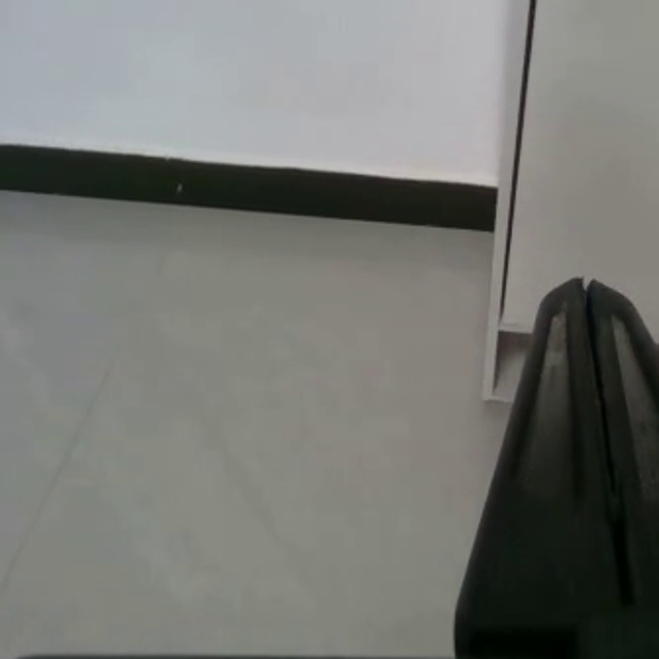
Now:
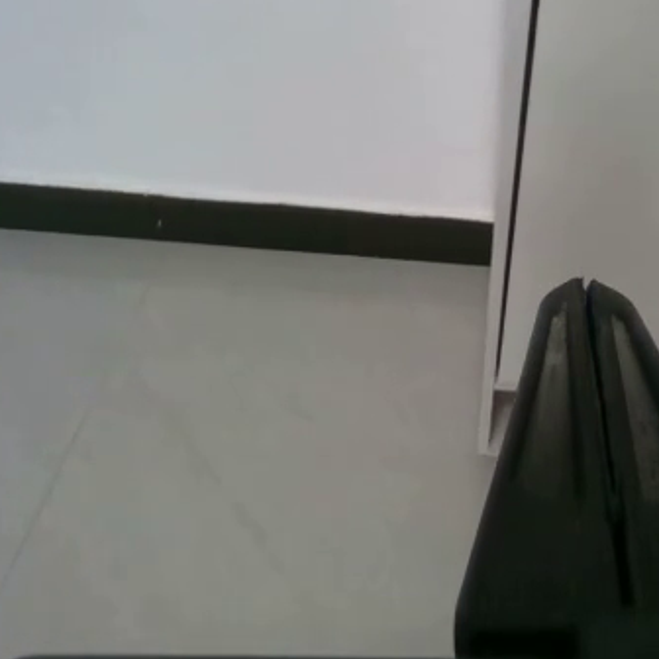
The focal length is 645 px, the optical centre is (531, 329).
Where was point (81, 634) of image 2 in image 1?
[113, 557]
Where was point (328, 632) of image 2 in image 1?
[343, 558]
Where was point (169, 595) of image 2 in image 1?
[194, 523]
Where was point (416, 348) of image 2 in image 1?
[424, 304]
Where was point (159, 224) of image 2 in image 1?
[180, 189]
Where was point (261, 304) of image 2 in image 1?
[277, 264]
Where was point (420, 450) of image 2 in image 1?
[428, 396]
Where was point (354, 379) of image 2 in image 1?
[365, 332]
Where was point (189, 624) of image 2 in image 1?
[213, 549]
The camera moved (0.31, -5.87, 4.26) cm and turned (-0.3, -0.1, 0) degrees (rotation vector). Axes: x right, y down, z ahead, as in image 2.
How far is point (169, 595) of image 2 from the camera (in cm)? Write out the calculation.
Match in image 1: (194, 523)
Lens distortion: small
Corrected for the turn = (194, 523) rotated by (0.3, 0.1, 0) degrees = (196, 519)
Shift in y = 519 − 595 = -76 px
Pixels from centre = 519 − 329 = 190 px
Depth = (focal length × move down − pixels from centre × move ahead) / shift = (645 × (-5.87) − 190 × 4.26) / (-76) = (-3786.15 − 809.4) / (-76) = -4595.55 / (-76) = 60.5 cm
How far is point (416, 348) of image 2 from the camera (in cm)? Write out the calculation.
Match in image 1: (424, 304)
Lens distortion: small
Corrected for the turn = (424, 304) rotated by (0.3, 0.1, 0) degrees = (425, 301)
Shift in y = 301 − 348 = -47 px
Pixels from centre = 301 − 329 = -28 px
Depth = (focal length × move down − pixels from centre × move ahead) / shift = (645 × (-5.87) − (-28) × 4.26) / (-47) = (-3786.15 − (-119.28)) / (-47) = -3666.87 / (-47) = 78.0 cm
